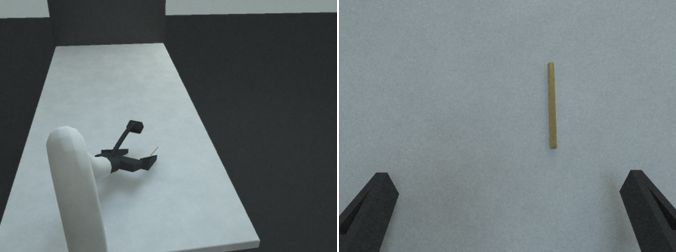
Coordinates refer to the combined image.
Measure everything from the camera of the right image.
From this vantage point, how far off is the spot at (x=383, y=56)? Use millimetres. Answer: Its depth is about 147 mm.
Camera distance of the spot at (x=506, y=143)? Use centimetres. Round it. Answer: Approximately 13 cm.
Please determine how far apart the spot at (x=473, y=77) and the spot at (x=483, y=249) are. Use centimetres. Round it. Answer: About 9 cm apart.
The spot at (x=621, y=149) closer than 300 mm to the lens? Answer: yes
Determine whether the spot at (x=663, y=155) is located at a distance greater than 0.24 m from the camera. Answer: no
